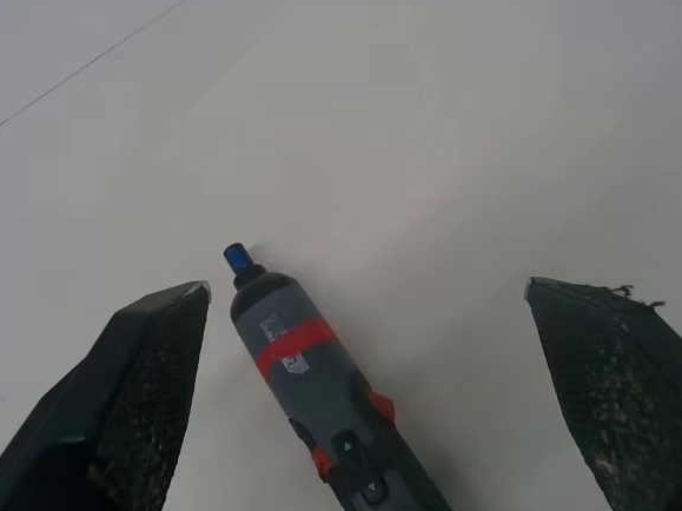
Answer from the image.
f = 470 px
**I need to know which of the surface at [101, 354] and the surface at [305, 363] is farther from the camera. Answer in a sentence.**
Comparing how far the surface at [101, 354] and the surface at [305, 363] are from the camera, the farther is the surface at [305, 363].

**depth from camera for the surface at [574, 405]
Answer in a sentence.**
In this image, the depth of the surface at [574, 405] is roughly 3.3 inches.

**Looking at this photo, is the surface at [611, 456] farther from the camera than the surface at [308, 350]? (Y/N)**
N

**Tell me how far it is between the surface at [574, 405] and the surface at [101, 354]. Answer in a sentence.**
The distance of the surface at [574, 405] from the surface at [101, 354] is about 3.1 inches.

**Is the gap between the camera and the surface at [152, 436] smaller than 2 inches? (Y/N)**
N

